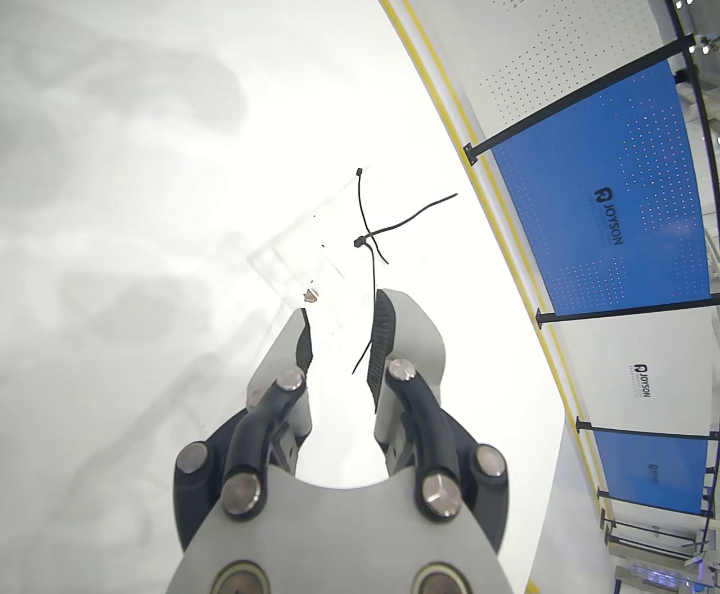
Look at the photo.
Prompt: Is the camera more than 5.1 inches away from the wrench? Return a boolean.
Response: I don't see any wrench in this image.

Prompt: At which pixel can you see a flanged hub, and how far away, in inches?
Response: I'd need a view that shows the flanged hub, and this one doesn't.

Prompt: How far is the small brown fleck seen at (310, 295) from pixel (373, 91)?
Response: 10.5 inches

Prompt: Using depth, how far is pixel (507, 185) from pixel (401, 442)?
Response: 87.7 inches

